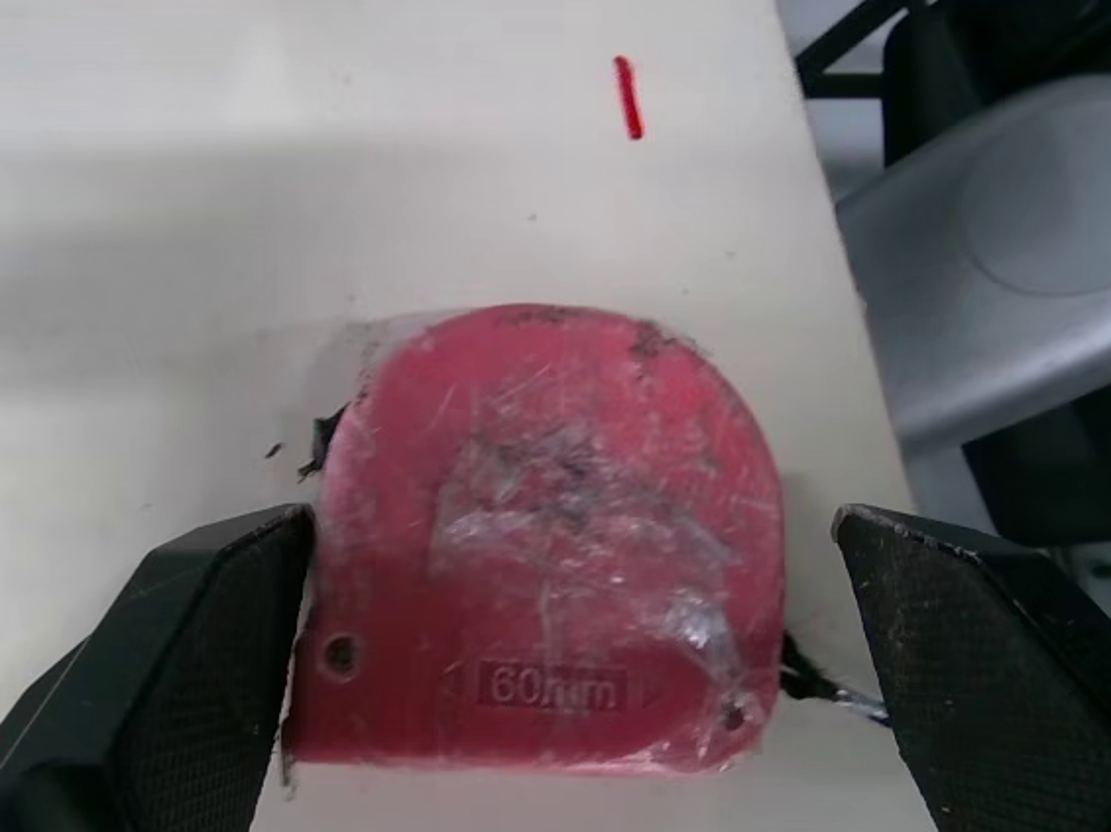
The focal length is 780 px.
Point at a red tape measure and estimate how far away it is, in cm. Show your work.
Location: (541, 534)
Edge pixels: (318, 530), (783, 545)
Size in the image = √((783 - 318)² + (545 - 530)²) = 465 px
Actual size ≈ 5.4 cm
Depth = focal length · actual size / size in the image = 780 · 5.4 / 465 = 9.1 cm
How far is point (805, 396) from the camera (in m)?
0.12
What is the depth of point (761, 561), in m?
0.09
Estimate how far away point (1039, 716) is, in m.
0.07
